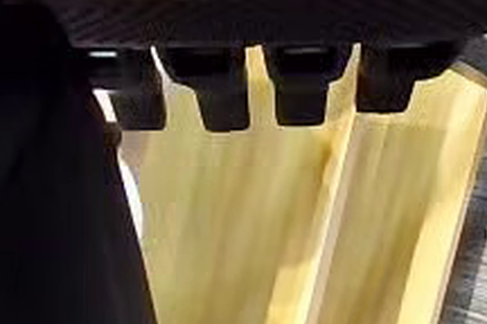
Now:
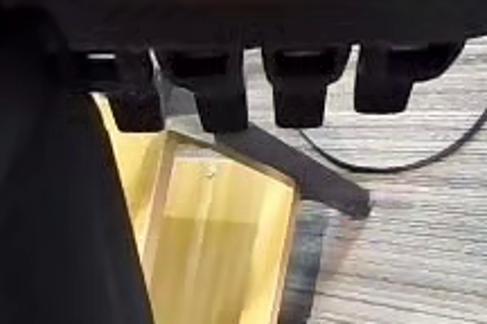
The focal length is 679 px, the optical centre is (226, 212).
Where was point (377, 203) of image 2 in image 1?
out of view
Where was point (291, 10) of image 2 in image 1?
on the gripper
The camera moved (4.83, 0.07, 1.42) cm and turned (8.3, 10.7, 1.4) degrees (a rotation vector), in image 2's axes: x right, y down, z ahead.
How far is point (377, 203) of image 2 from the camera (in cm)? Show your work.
Match in image 1: out of view, so can't triangulate
Estimated depth ≈ 65.7 cm
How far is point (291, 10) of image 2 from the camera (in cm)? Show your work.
Match in image 1: it moves with the camera, so can't triangulate
Estimated depth ≈ 6.0 cm
